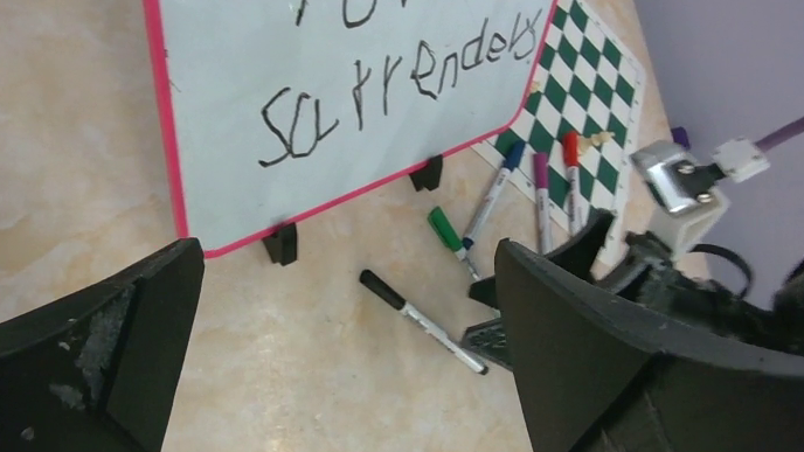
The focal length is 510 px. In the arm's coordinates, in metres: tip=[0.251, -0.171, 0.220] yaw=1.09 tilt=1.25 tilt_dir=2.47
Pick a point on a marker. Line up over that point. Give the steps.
Marker: pixel (371, 282)
Spot straight below the gripper: (177, 311)
Gap right in the picture ≈ 0.142 m
Gap up in the picture ≈ 0.029 m
Picture right, in the arm's axes = (cos(yaw), sin(yaw)) = (cos(1.09), sin(1.09)) = (0.462, 0.887)
Picture up, in the arm's axes = (-sin(yaw), cos(yaw)) = (-0.887, 0.462)
Move = gap right * picture right + gap up * picture up = 0.142 * (0.462, 0.887) + 0.029 * (-0.887, 0.462) = (0.040, 0.139) m
Goal = tip + move = (0.251, -0.171) + (0.040, 0.139) = (0.291, -0.032) m
Distance to move = sqrt(0.040^2 + 0.139^2) = 0.145 m
Lined up before moving (within 0.02 m)? 0.145 >= 0.02, so no
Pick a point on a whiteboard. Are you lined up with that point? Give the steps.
Whiteboard: pixel (347, 25)
Spot straight below the gripper: (177, 311)
Gap right in the picture ≈ 0.052 m
Gap up in the picture ≈ 0.156 m
Picture right, in the arm's axes = (cos(yaw), sin(yaw)) = (cos(1.09), sin(1.09)) = (0.462, 0.887)
Picture up, in the arm's axes = (-sin(yaw), cos(yaw)) = (-0.887, 0.462)
Move = gap right * picture right + gap up * picture up = 0.052 * (0.462, 0.887) + 0.156 * (-0.887, 0.462) = (-0.114, 0.118) m
Goal = tip + move = (0.251, -0.171) + (-0.114, 0.118) = (0.137, -0.053) m
Distance to move = sqrt((-0.114)^2 + 0.118^2) = 0.164 m
Lined up (within 0.02 m)? 0.164 >= 0.02, so no
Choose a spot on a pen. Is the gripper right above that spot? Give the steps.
Pen: pixel (540, 154)
Spot straight below the gripper: (177, 311)
Gap right in the picture ≈ 0.353 m
Gap up in the picture ≈ 0.178 m
Picture right, in the arm's axes = (cos(yaw), sin(yaw)) = (cos(1.09), sin(1.09)) = (0.462, 0.887)
Picture up, in the arm's axes = (-sin(yaw), cos(yaw)) = (-0.887, 0.462)
Move = gap right * picture right + gap up * picture up = 0.353 * (0.462, 0.887) + 0.178 * (-0.887, 0.462) = (0.005, 0.395) m
Goal = tip + move = (0.251, -0.171) + (0.005, 0.395) = (0.256, 0.224) m
Distance to move = sqrt(0.005^2 + 0.395^2) = 0.395 m
Lined up (within 0.02 m)? 0.395 >= 0.02, so no
